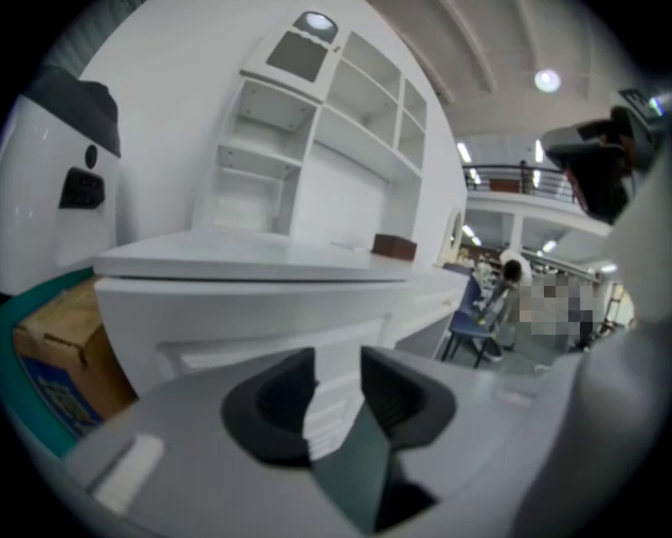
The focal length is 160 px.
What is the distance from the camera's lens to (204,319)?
0.100 m

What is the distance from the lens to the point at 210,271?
4.03 inches

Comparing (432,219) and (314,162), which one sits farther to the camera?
(432,219)

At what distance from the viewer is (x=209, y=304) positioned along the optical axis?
0.329ft

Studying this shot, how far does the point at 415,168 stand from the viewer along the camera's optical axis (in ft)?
2.414

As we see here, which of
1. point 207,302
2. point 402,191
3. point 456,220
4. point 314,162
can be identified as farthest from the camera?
point 456,220

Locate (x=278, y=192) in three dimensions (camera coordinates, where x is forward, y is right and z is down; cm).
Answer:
(63.1, -24.8, -33.3)

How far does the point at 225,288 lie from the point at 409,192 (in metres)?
1.041

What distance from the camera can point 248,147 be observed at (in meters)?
0.342

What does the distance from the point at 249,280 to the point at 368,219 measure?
93.4 cm

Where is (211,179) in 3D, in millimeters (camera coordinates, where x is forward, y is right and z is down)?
(338, -342, -246)

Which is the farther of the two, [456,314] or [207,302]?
[456,314]

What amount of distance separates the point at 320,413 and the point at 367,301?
9.95 inches

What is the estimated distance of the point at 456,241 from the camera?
1979mm

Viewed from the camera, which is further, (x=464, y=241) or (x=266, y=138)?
(x=464, y=241)

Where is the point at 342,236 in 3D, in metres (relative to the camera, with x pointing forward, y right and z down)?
(0.880, 0.035, -0.181)

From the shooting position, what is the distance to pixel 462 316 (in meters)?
1.037

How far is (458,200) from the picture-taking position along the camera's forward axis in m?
1.819

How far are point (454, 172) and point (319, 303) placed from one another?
2438 mm

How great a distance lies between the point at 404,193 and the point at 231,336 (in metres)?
1.068

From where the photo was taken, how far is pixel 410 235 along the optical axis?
86.6 centimetres

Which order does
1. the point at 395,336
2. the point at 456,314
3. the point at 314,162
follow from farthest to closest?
the point at 456,314, the point at 314,162, the point at 395,336

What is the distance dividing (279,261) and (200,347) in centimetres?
10.6
